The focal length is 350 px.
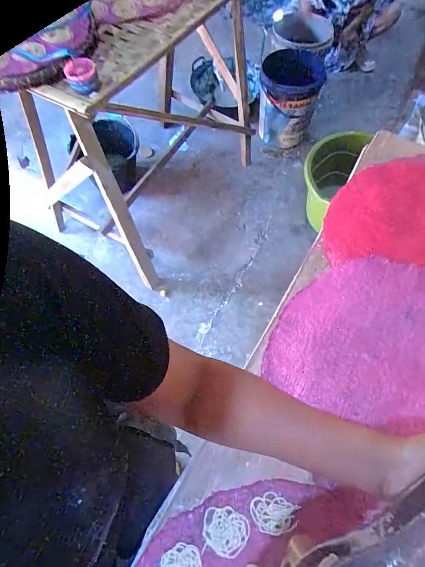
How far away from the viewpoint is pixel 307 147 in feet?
6.58

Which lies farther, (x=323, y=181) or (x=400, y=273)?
(x=323, y=181)

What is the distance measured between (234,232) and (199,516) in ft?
4.79

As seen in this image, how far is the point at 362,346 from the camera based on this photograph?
48.8 cm

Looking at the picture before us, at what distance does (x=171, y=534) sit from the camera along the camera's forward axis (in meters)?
0.41

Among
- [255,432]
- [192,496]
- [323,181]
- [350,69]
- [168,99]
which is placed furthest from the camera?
[350,69]

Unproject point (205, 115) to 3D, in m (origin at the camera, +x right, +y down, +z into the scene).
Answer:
(-0.042, -0.956, 2.012)

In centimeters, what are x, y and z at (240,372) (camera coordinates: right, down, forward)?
(3.2, 10.2, 40.5)

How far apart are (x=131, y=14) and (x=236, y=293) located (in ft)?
3.50

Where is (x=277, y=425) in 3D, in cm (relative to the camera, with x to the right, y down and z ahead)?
(7.1, 15.5, 38.6)

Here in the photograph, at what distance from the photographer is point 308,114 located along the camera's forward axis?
1.76 meters

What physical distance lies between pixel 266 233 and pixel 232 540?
145.8cm

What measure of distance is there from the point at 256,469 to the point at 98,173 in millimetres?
951

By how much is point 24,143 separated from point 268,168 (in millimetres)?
1415

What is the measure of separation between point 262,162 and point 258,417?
1.83 meters

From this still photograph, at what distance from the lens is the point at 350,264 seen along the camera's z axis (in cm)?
54.9

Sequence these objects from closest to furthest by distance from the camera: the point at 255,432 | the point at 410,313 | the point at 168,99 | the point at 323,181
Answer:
the point at 255,432 < the point at 410,313 < the point at 323,181 < the point at 168,99

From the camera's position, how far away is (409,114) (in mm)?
1464

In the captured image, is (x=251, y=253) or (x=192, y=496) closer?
(x=192, y=496)

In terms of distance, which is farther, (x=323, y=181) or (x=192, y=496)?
(x=323, y=181)

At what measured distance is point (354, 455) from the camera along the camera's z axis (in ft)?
1.19

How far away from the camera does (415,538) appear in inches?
10.85

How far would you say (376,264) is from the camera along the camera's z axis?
1.772ft
